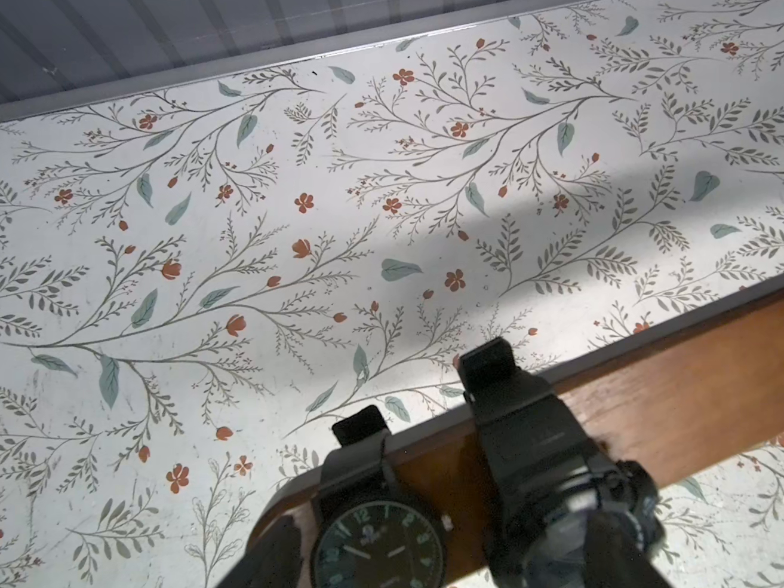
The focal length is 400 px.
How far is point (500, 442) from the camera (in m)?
0.118
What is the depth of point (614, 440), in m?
0.128
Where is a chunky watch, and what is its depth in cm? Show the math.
Position in the image: (559, 480)
Opposite edges: (496, 486), (639, 466)
Size in the image = √((639 − 496)² + (486 − 466)²) = 144 px
True size ≈ 4.3 cm
Distance from the camera = focal length × true size / size in the image = 400 × 4.3 / 144 = 11.9 cm
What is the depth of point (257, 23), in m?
0.380
